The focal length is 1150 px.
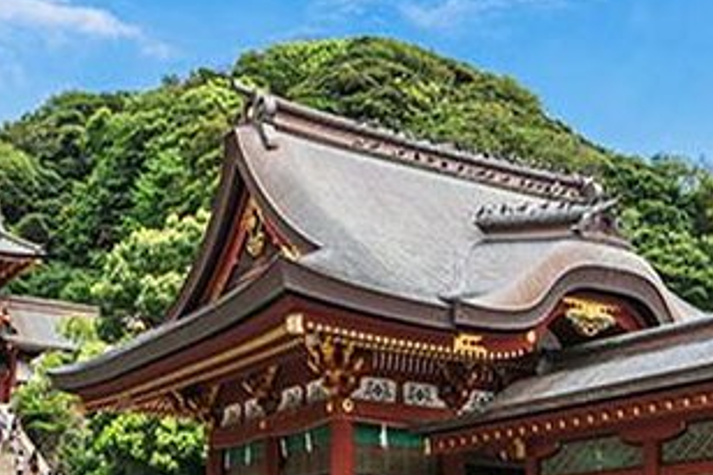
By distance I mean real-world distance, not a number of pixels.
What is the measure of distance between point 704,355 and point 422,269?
14.8ft

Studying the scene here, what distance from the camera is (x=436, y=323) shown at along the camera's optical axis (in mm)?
13167

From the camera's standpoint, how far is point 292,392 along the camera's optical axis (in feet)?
50.1

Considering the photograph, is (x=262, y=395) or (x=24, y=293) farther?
(x=24, y=293)

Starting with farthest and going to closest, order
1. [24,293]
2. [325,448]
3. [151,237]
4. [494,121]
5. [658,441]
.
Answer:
[24,293], [494,121], [151,237], [325,448], [658,441]

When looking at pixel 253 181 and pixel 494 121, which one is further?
pixel 494 121

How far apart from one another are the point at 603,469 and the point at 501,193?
313 inches

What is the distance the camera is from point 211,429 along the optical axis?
17.3 metres

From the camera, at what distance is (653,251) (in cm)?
4345

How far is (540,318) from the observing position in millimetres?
13699

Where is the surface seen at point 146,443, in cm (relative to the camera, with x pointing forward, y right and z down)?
(2884, -530, 522)

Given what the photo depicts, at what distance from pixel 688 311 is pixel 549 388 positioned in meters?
4.95

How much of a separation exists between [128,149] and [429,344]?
56.0m

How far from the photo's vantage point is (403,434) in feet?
47.6

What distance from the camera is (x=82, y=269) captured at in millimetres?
66844

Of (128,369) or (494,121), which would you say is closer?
(128,369)

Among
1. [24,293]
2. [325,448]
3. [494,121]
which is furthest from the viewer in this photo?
[24,293]

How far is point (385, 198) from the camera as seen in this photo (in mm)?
17701

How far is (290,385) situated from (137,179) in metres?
51.8

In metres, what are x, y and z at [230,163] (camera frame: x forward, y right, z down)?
(17.18, -1.87, -1.09)

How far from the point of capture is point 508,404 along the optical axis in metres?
13.2

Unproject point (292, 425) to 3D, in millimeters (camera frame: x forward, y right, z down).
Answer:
(14988, -837, 2470)

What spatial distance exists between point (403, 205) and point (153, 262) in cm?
1818
